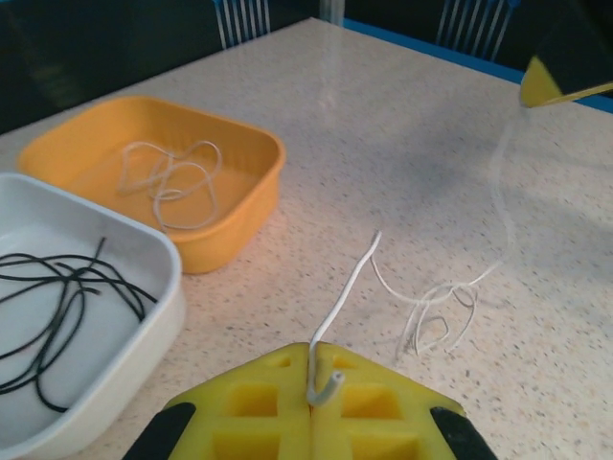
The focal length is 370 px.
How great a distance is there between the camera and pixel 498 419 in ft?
0.826

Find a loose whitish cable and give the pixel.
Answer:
[345,292]

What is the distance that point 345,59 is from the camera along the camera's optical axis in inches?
25.35

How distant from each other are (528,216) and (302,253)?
23.9 cm

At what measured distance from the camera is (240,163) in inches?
16.39

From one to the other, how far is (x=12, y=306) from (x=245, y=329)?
198 mm

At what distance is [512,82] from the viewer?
1.915 feet

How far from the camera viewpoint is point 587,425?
248mm

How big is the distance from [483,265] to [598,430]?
0.141 metres

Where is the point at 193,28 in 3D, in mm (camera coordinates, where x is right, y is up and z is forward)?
(-189, 339, 622)

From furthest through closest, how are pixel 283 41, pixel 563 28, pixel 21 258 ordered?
pixel 283 41 > pixel 21 258 > pixel 563 28

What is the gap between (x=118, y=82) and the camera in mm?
576

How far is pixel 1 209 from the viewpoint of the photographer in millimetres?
342

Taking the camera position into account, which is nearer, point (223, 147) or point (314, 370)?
point (314, 370)

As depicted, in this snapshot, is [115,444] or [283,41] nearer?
[115,444]

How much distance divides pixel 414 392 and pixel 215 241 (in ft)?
0.821

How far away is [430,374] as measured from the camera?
27.4 centimetres

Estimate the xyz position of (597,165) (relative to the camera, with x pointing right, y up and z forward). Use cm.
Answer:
(34.7, 7.7, 44.0)
